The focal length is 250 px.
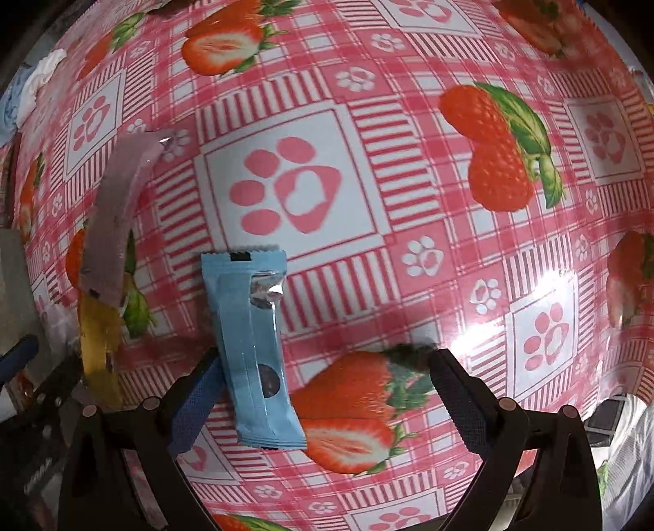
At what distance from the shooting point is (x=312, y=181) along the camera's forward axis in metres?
0.125

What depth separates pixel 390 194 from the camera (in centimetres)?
12.7

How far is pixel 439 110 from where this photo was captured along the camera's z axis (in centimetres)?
11.9

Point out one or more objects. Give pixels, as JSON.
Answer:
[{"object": "light blue packet", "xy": [254, 343]}, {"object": "mauve packet", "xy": [116, 220]}]

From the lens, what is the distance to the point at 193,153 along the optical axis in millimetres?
121

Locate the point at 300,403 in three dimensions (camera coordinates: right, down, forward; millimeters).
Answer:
(-17, 77, 142)

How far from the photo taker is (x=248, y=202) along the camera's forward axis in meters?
0.126

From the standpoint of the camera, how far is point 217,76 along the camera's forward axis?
0.114 meters

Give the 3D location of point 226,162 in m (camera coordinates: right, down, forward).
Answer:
(-0.057, -0.065, 0.123)

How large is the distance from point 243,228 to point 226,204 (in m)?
0.017

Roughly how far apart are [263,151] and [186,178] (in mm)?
49

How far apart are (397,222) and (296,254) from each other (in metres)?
0.056

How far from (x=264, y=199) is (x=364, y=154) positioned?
59 mm

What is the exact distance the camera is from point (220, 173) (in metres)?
0.123

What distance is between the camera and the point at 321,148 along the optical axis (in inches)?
4.85
